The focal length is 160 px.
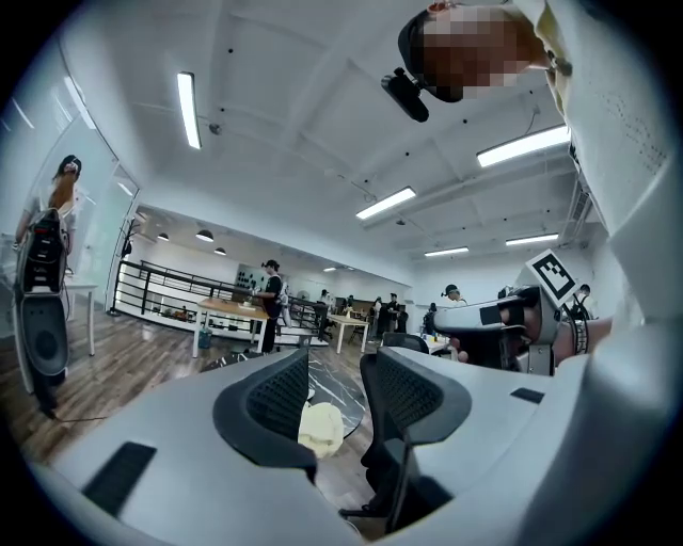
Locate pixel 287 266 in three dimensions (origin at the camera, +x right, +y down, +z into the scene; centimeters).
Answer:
(-227.0, -21.4, 671.6)

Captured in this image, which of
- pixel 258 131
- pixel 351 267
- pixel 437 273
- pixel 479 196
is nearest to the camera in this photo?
pixel 258 131

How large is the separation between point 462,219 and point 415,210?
1453 mm

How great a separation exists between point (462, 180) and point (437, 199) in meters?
0.738

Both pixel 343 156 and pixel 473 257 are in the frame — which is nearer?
pixel 343 156

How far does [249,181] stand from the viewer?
317.9cm

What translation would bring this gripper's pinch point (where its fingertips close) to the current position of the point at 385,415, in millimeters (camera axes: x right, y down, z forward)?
(225, 693, 540)

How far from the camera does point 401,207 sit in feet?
12.654

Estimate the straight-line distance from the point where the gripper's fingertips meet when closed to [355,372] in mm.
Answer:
3230

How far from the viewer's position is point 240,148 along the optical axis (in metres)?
2.647

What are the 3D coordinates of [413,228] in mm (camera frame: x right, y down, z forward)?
(2316, -1349, 4785)

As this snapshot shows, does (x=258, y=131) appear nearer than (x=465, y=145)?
No

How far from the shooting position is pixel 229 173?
2912mm

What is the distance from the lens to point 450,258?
5.473 meters

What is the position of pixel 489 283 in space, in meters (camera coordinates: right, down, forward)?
(4.921, 0.402, 4.221)

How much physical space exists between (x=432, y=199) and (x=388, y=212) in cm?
124.4

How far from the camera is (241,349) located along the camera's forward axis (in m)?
2.576

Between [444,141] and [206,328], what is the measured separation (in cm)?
516.0

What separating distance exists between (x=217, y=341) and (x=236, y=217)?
2.588 m

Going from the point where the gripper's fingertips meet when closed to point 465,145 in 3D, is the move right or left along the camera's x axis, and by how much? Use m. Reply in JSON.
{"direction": "right", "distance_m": 2.105}

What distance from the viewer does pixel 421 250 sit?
5770 mm

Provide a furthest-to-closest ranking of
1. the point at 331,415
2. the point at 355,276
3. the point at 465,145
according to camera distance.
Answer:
the point at 355,276
the point at 465,145
the point at 331,415

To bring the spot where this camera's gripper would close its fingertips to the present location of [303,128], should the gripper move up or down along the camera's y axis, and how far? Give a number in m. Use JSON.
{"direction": "up", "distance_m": 2.610}

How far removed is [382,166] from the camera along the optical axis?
2919mm

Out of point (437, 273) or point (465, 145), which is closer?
point (465, 145)

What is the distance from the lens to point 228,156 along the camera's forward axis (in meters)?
2.778

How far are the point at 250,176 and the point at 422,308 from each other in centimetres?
720.4
